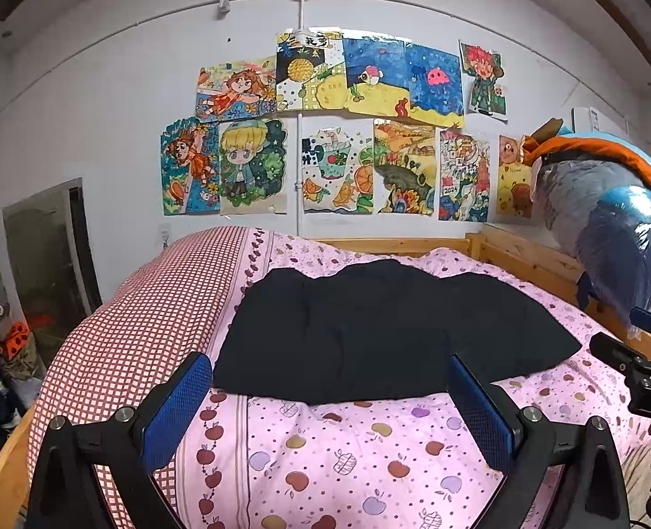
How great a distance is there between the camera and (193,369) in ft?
0.301

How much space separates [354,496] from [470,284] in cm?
43.0

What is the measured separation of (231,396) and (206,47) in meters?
1.185

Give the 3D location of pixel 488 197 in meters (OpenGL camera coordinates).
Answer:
(0.712, 0.298, -1.056)

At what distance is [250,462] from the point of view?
0.199 metres

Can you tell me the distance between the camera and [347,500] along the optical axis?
0.168 m

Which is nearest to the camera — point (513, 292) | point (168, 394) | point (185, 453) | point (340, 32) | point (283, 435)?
point (168, 394)

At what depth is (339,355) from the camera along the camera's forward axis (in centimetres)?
28.7

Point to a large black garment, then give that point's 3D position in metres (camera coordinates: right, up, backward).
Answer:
(378,331), at (0.060, -0.076, -0.307)

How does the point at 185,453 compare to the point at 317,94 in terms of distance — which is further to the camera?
the point at 317,94

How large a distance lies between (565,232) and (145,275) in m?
1.004

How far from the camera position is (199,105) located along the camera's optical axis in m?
0.858

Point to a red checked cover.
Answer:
[142, 322]

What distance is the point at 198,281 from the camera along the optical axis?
1.520 ft

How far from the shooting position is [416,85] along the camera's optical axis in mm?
894

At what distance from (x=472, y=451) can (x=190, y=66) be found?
1.316m

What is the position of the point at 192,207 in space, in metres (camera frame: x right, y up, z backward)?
(-0.511, 0.221, -0.978)

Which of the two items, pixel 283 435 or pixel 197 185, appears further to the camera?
pixel 197 185

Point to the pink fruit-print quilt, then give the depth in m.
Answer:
(333, 459), 0.206 m

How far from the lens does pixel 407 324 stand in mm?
315
